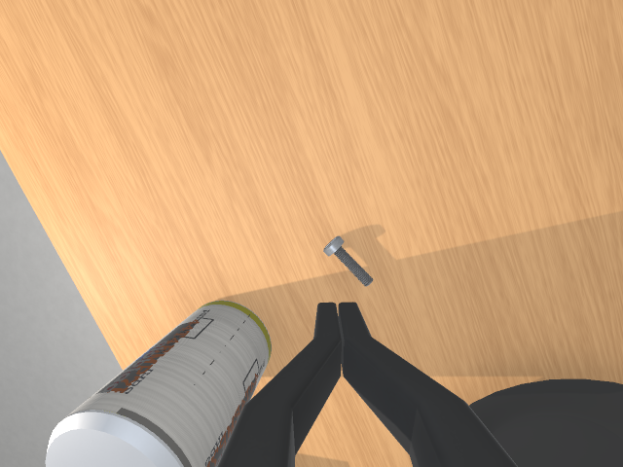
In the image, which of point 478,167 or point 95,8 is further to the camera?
point 95,8

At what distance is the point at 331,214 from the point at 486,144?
103 mm

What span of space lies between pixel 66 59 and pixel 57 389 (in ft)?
7.641

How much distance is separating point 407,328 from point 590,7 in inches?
8.21

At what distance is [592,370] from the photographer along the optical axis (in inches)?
6.74

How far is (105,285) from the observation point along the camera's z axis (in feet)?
0.748

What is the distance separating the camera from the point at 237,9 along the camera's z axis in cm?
16.3

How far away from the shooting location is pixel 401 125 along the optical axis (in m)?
0.161

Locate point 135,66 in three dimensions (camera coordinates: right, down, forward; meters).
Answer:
(-0.124, -0.118, 0.182)

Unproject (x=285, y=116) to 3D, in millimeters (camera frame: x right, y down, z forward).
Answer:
(-17, -78, 171)

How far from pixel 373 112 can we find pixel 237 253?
13.8cm

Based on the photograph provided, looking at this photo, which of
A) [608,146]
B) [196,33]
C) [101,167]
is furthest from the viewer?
[101,167]

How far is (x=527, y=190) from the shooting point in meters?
0.156

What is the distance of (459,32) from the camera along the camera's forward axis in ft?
0.478

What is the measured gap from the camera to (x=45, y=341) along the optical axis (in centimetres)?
156.6

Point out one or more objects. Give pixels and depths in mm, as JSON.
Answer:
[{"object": "can", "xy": [171, 397], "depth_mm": 120}, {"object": "bolt", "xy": [348, 260], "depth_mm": 173}]

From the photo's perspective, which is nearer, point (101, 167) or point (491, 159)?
point (491, 159)

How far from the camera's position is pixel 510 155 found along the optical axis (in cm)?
15.4
